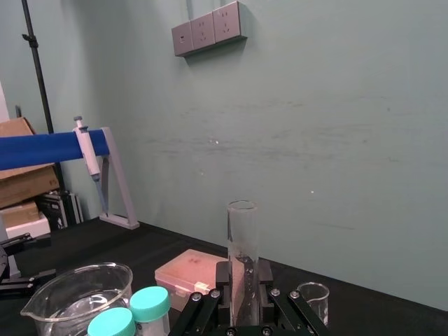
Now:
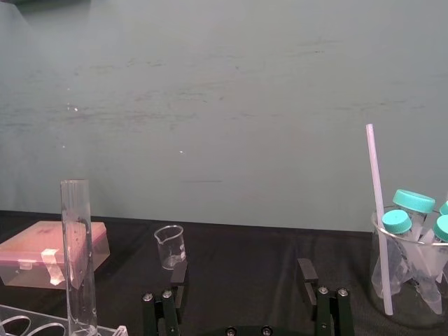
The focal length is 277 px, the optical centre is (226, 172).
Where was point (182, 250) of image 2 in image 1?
[325, 315]
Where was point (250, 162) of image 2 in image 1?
[394, 214]
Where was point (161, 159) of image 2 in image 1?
[290, 196]
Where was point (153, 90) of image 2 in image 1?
[291, 129]
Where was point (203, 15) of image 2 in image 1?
[353, 56]
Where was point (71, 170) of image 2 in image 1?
[204, 195]
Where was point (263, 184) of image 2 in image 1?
[409, 241]
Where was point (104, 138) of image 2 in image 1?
[238, 170]
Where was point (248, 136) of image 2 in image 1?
[395, 184]
